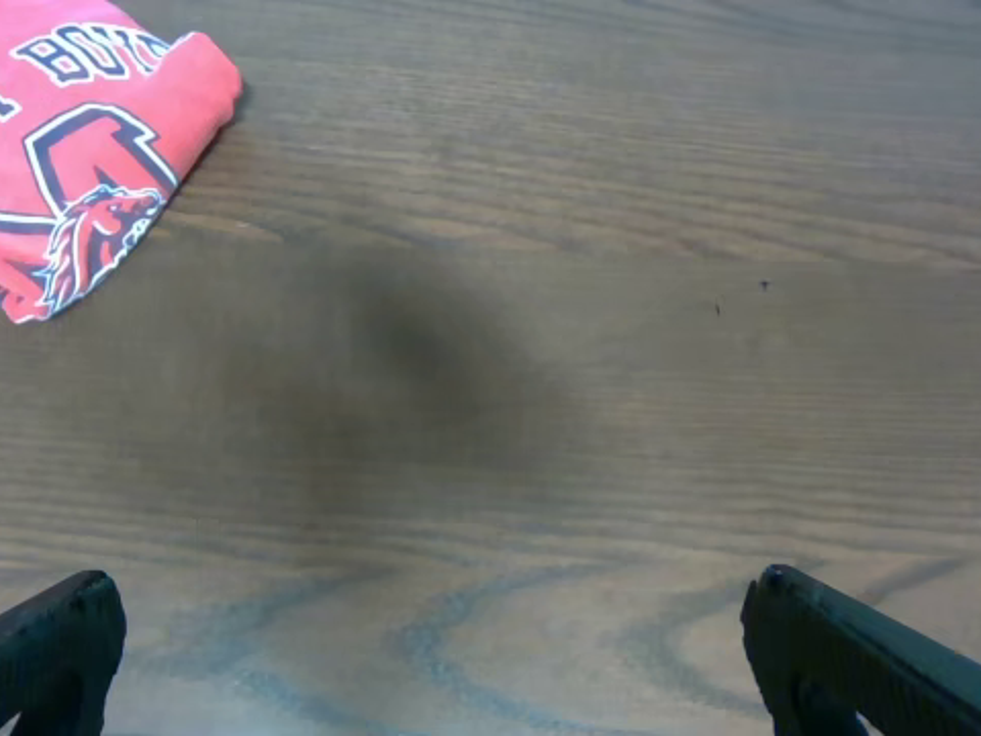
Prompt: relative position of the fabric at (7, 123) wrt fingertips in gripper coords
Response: Left by 217 mm / up by 38 mm / forward by 281 mm

